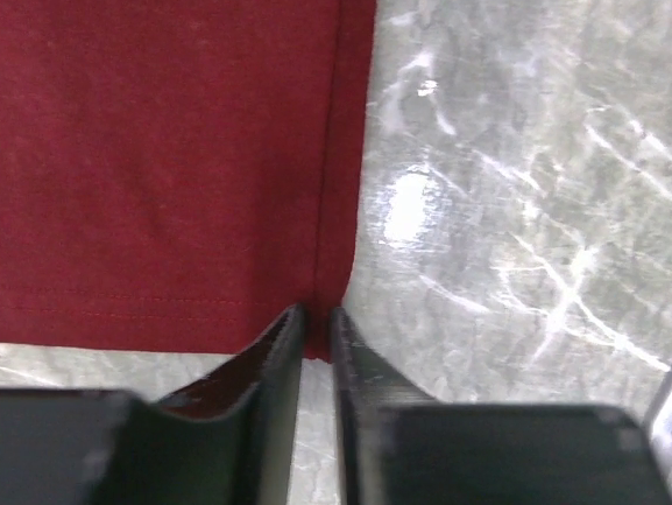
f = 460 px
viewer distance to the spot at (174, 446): 1.7 in.
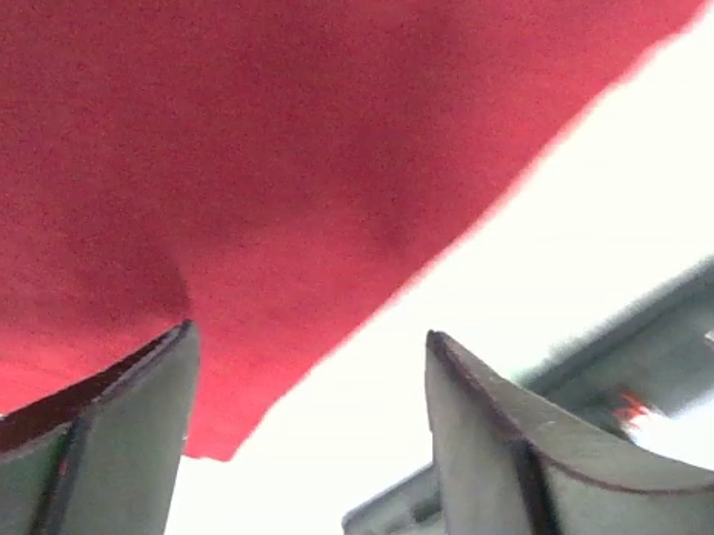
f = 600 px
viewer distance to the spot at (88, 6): 4.1 in.
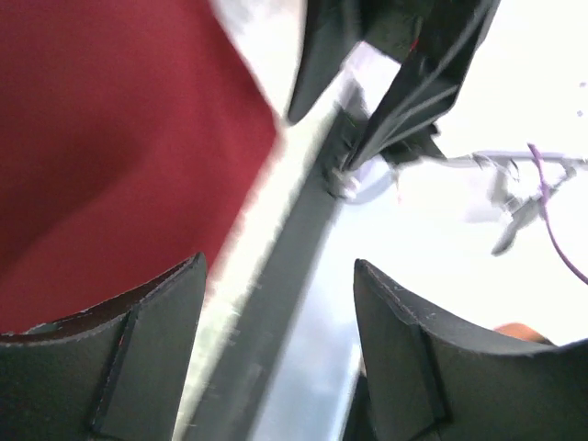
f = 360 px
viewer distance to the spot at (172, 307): 4.3 in.
